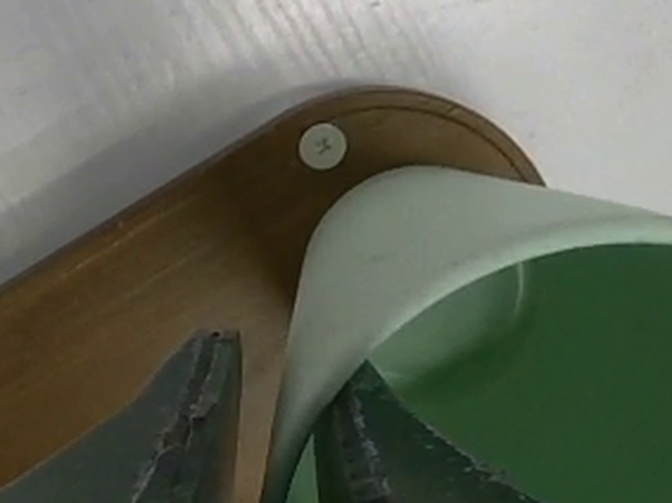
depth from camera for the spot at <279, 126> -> 0.224 metres
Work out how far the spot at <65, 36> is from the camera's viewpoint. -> 0.232 metres
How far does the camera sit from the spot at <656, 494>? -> 0.169 metres
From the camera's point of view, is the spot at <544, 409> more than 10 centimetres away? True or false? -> True
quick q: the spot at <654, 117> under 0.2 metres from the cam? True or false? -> False
